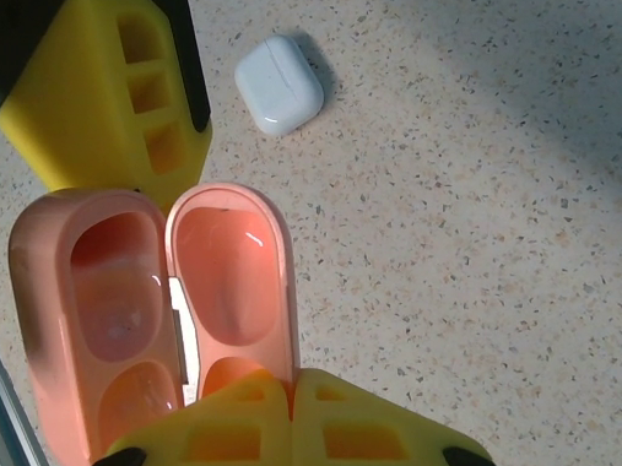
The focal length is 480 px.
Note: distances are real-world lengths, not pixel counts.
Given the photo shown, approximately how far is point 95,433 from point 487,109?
23.3cm

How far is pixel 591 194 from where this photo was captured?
0.228m

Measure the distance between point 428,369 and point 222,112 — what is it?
0.653 ft

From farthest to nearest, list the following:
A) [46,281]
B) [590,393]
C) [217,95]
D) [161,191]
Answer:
1. [217,95]
2. [590,393]
3. [161,191]
4. [46,281]

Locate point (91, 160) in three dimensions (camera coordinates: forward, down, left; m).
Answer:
(0.098, -0.015, 0.046)

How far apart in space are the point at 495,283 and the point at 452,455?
0.189 meters

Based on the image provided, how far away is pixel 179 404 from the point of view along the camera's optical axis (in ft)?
0.317

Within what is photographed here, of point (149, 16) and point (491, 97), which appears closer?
point (149, 16)

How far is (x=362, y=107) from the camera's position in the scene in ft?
0.905

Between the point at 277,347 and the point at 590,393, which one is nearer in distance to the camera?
the point at 277,347

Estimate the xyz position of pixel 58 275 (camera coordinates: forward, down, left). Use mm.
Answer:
(72, 7, 39)

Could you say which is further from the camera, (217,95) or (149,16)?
(217,95)

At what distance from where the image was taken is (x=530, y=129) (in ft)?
0.794

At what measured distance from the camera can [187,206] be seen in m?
0.081

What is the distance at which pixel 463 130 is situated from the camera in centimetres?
25.4

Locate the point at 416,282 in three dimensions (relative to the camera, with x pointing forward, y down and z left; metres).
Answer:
(0.251, 0.025, -0.054)

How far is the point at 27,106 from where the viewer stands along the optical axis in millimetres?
101

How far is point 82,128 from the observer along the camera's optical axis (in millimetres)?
95

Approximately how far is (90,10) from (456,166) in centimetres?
20.4

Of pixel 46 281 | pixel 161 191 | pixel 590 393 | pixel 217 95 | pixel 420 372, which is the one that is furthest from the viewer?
pixel 217 95

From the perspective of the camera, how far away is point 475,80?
25.5 cm

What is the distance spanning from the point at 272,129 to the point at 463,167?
108mm

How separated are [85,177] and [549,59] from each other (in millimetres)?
233
